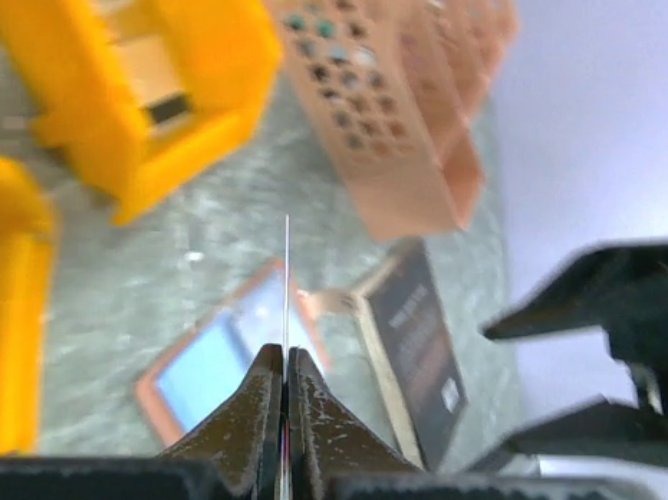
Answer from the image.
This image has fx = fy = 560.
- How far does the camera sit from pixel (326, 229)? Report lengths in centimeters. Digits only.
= 47.9
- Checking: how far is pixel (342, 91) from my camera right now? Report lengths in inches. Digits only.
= 17.6
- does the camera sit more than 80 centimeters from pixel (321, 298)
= No
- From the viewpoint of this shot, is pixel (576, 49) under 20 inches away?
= No
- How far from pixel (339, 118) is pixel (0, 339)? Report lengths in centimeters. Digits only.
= 32.3
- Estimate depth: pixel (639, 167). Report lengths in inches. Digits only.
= 30.8
